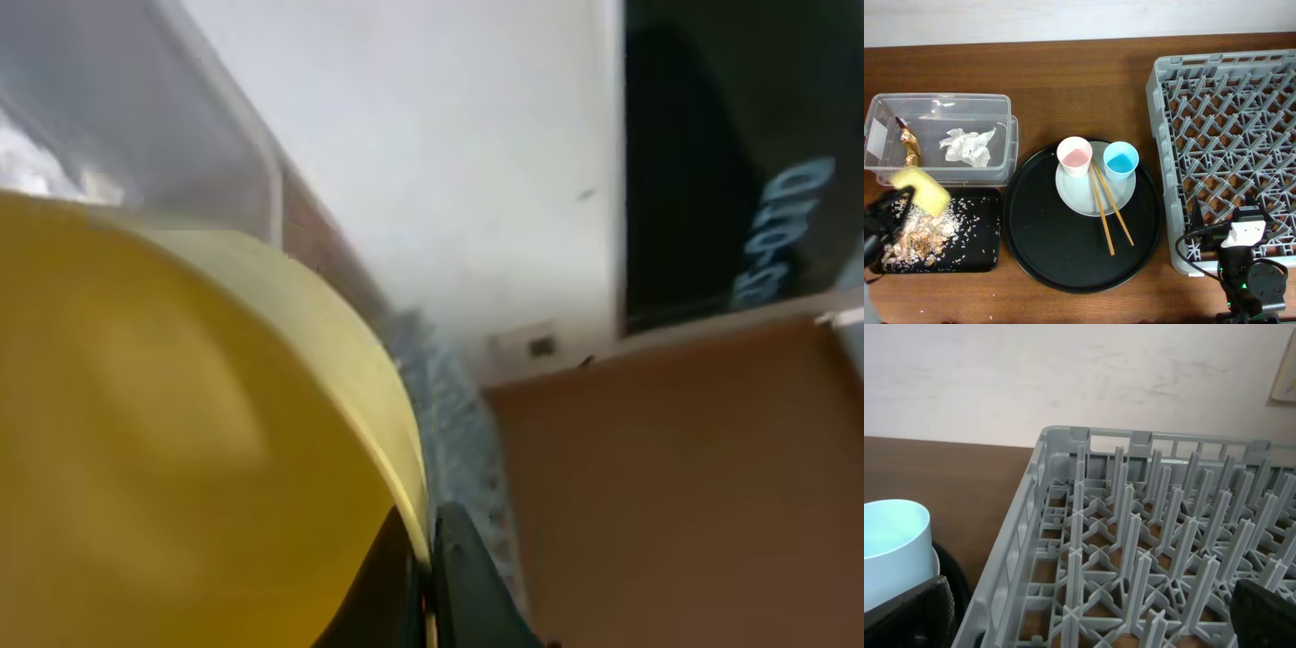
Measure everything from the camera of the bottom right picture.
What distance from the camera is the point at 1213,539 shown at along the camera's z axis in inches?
13.55

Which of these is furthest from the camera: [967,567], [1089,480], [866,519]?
[1089,480]

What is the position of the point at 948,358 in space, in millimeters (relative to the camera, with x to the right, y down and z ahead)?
(-245, -239, 552)

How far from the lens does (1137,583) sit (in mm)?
241

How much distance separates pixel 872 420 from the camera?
62.3 cm

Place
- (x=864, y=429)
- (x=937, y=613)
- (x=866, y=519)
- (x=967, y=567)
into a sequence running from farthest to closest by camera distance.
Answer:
(x=864, y=429), (x=967, y=567), (x=866, y=519), (x=937, y=613)

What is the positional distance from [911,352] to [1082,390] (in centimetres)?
32.6

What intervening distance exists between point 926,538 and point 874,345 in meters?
0.495

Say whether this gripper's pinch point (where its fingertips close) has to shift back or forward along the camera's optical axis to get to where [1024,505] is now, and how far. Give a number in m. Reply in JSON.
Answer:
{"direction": "forward", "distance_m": 0.177}

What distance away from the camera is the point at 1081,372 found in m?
0.550

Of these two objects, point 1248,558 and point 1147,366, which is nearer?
point 1248,558

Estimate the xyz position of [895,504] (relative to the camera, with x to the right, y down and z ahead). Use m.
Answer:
(-0.168, 0.017, 0.270)

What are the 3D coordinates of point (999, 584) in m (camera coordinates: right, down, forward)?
(-0.055, 0.067, 0.202)

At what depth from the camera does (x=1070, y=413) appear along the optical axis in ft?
1.940

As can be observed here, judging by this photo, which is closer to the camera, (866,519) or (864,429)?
(866,519)

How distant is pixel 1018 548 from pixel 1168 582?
6.31 inches

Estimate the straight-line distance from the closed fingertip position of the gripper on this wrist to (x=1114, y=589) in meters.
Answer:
0.215

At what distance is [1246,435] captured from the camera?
1.947 ft

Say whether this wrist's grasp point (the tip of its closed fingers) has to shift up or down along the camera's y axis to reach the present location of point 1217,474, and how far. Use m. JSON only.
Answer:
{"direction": "up", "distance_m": 0.052}

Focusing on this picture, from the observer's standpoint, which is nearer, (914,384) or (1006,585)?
(1006,585)

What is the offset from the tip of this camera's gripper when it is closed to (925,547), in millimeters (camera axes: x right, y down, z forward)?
(-133, 17, 155)

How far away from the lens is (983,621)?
17.5cm

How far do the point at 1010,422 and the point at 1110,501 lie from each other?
29.9cm

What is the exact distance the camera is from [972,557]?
1.124 ft

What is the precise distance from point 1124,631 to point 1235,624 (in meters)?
0.185

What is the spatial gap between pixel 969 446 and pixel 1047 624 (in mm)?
465

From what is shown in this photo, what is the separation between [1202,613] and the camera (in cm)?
27.4
